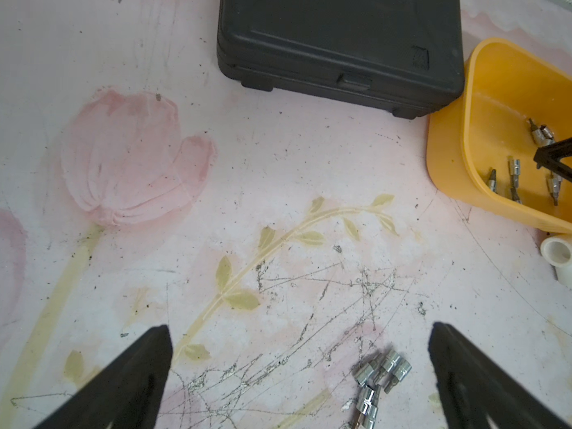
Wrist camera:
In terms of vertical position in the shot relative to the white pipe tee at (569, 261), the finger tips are further down.
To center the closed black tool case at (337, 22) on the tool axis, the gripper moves 31mm to the right and 98mm up.
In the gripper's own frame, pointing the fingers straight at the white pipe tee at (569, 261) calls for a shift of 311mm to the right and 129mm down.
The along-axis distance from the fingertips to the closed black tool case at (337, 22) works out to 196mm.
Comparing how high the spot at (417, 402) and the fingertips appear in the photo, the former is lower.
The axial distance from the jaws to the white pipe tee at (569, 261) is 184mm.
